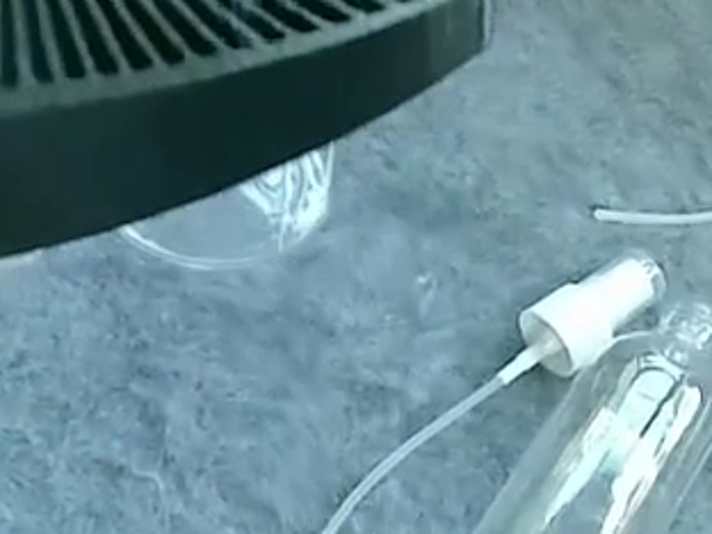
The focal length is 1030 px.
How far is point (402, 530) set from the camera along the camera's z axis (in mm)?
277

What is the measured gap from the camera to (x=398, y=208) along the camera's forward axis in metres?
0.327

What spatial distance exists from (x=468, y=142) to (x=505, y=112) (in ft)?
0.057

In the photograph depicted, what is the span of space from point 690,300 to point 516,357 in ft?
0.192

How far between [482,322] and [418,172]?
5.6cm

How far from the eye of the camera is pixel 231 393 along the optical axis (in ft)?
0.972

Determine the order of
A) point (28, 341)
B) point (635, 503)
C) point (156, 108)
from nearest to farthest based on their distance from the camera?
point (156, 108) → point (635, 503) → point (28, 341)

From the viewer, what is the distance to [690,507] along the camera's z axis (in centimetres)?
27.9

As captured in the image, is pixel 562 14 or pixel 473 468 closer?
pixel 473 468

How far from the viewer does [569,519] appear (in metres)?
0.278

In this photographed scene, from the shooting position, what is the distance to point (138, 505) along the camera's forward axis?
281 millimetres

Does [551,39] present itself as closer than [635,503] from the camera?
No

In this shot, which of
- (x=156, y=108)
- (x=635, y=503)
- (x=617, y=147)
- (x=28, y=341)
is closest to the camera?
(x=156, y=108)

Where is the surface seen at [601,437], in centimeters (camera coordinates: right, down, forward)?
(7.1, 4.9, 28.9)

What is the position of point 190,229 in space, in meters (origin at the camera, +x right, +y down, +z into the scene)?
(-0.050, -0.011, 0.322)

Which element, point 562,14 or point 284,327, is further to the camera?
point 562,14

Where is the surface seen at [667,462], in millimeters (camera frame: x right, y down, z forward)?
(89, 56, 286)

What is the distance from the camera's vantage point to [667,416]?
29.1cm

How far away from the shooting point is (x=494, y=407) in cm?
29.4

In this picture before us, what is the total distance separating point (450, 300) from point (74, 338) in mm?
111

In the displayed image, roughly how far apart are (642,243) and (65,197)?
0.769 ft

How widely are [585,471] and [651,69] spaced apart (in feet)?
0.483

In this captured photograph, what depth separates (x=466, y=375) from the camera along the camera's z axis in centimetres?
29.9
